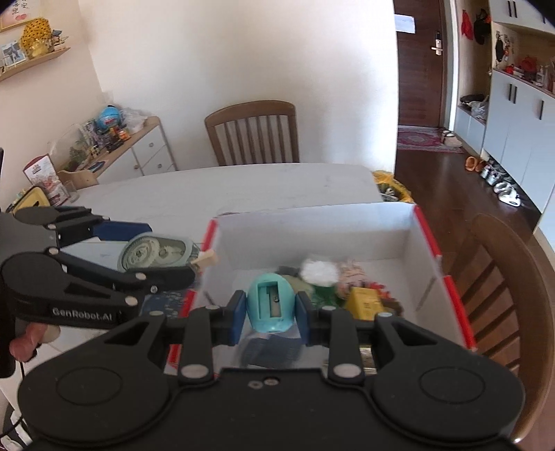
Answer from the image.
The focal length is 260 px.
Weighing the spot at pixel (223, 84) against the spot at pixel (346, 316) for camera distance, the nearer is the spot at pixel (346, 316).
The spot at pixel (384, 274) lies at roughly 0.357 meters from the camera.
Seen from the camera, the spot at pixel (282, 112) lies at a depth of 1.097 meters.
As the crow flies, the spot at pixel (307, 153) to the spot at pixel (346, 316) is 1.337 meters.
